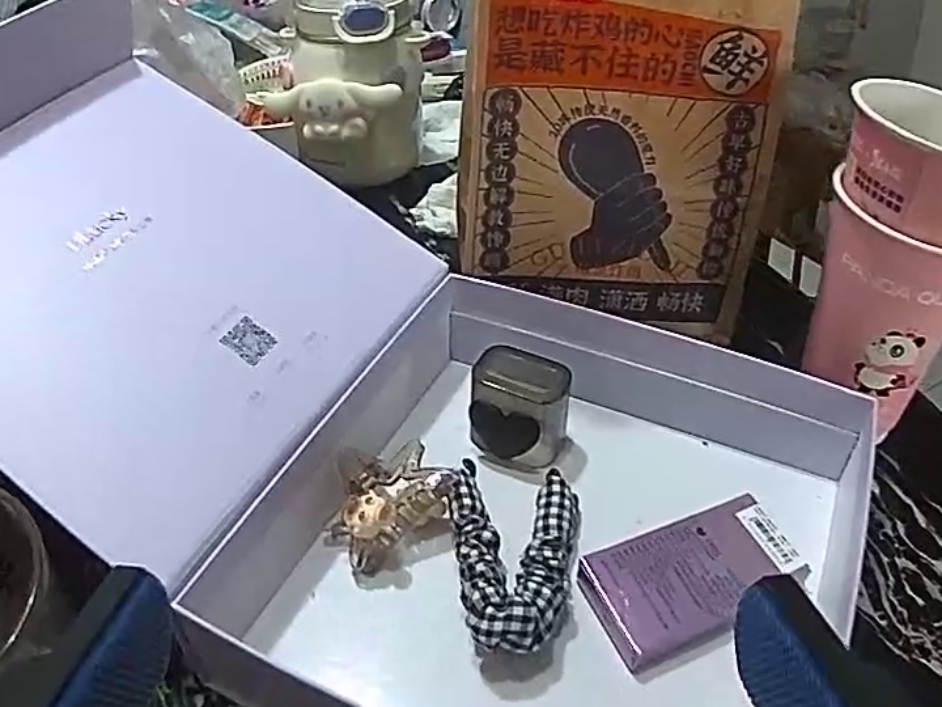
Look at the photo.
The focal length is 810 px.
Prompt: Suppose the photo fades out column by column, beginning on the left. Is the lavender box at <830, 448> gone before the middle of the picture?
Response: No.

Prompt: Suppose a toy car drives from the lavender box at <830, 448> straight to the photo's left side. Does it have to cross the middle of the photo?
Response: Yes.

